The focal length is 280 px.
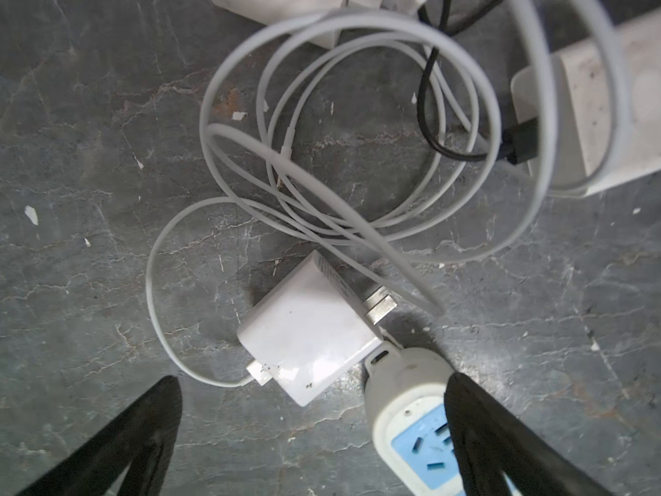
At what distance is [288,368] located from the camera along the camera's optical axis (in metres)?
0.13

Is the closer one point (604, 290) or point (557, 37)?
point (557, 37)

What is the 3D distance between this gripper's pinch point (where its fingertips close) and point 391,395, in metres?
0.06

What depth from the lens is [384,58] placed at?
13.0cm

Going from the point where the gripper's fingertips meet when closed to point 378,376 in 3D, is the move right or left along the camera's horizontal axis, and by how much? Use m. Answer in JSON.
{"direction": "right", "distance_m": 0.031}

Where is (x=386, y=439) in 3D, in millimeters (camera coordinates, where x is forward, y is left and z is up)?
(140, -27, -86)

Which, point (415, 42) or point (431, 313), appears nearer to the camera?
point (415, 42)

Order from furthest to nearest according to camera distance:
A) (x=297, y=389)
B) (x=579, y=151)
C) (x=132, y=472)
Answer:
(x=297, y=389) > (x=579, y=151) > (x=132, y=472)

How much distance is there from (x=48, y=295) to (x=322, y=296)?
16.5 centimetres

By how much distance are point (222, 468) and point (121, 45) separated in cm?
23.3

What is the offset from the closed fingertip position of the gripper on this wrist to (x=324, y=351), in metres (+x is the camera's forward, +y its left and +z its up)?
(0.035, -0.003, 0.002)

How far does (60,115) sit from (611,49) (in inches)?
9.62

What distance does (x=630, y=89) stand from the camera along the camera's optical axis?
0.343 ft

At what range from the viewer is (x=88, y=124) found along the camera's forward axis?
0.444ft

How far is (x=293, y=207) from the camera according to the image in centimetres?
14.6

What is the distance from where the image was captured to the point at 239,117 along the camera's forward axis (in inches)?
5.31

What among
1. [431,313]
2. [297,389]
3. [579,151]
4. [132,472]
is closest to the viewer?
[132,472]

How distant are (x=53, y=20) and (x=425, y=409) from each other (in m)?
0.25

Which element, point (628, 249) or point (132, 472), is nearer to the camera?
point (132, 472)

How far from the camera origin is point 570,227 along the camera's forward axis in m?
0.15

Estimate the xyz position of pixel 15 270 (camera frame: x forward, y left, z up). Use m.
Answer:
(0.152, 0.184, -0.012)

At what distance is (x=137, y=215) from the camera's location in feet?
0.48

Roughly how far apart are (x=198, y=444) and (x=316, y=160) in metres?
0.18

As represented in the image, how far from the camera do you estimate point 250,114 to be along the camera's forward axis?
0.14m

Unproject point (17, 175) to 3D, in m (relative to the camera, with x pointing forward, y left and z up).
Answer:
(0.141, 0.172, 0.037)

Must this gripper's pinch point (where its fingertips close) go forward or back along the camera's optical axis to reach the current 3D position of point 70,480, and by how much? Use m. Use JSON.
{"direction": "back", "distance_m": 0.038}

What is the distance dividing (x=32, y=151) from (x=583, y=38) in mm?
280
